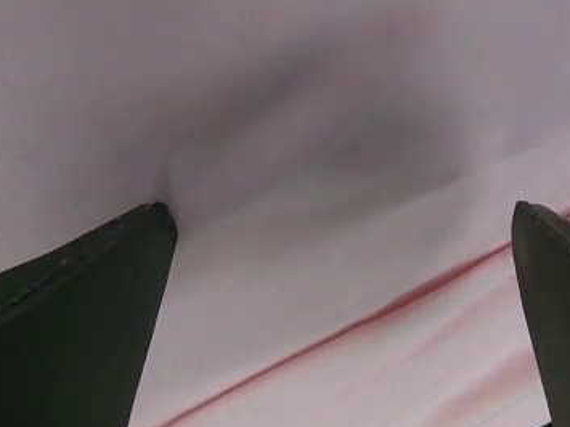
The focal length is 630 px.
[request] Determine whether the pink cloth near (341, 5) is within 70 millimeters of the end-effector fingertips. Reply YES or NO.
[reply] YES
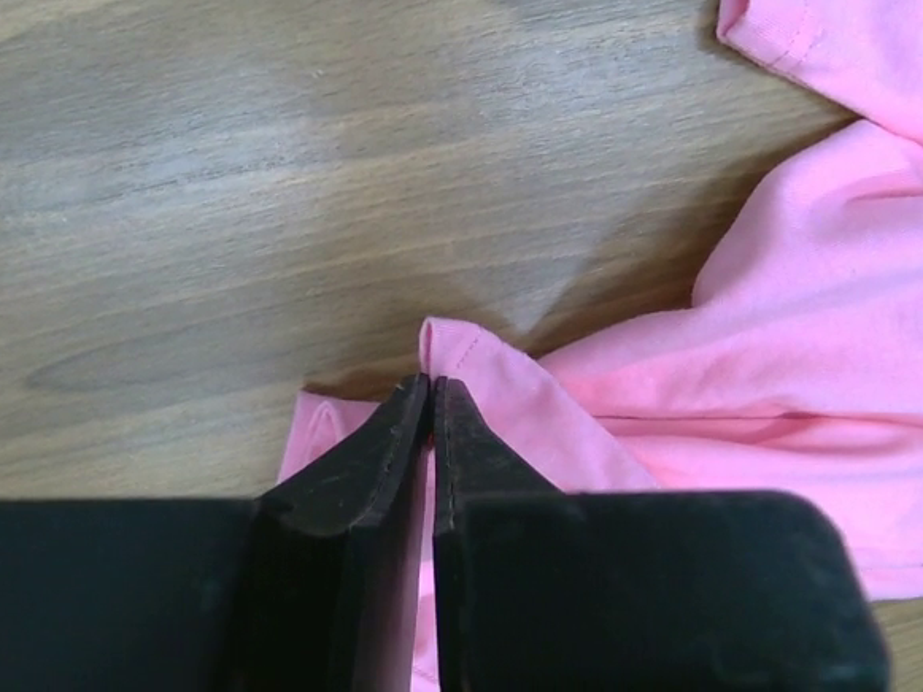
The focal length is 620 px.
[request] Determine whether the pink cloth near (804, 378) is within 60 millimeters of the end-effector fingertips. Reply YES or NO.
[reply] NO
